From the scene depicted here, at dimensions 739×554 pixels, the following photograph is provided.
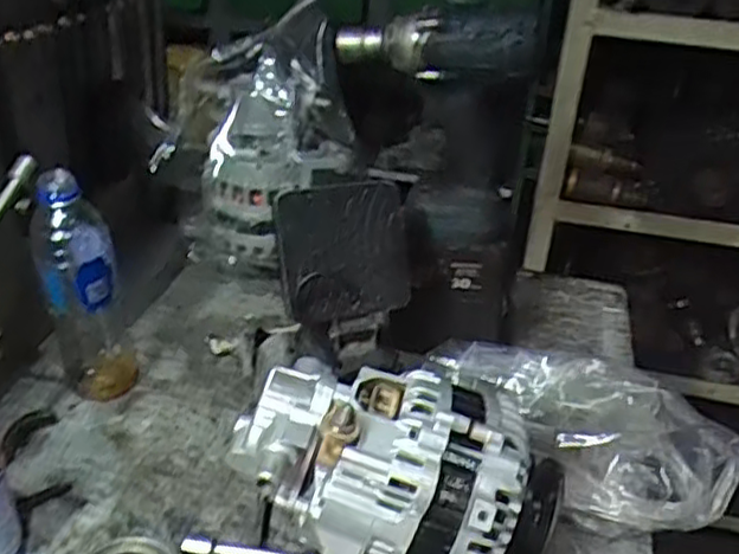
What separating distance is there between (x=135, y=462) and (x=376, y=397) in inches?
9.78

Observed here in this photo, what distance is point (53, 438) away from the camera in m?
0.67

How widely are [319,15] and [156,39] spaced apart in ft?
0.65

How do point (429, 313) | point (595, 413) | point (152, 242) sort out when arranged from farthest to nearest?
1. point (152, 242)
2. point (429, 313)
3. point (595, 413)

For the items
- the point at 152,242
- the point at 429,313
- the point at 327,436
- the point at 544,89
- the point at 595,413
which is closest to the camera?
the point at 327,436

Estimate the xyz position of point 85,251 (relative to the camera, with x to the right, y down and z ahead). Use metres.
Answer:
(-0.229, -0.021, 0.629)

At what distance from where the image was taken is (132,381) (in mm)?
739

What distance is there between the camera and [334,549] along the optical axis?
1.646 ft

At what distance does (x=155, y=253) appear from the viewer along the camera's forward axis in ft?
2.77

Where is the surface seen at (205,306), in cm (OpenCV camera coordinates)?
(-17.7, 3.1, 84.1)

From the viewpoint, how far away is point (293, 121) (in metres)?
0.80

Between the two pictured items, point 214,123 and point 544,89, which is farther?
point 544,89

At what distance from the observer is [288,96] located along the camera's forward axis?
787 mm

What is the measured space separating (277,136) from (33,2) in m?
0.27

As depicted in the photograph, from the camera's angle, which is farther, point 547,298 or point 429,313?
point 547,298

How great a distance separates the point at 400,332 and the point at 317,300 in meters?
0.19

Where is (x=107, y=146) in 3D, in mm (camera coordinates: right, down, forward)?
(-262, -131, 775)

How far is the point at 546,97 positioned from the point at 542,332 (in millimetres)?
738

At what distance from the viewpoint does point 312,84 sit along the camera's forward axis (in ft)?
2.68

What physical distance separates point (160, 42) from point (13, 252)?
30.0cm

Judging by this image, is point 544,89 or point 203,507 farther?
point 544,89

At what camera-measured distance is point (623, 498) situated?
0.60 m

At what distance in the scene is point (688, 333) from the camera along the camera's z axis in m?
1.64
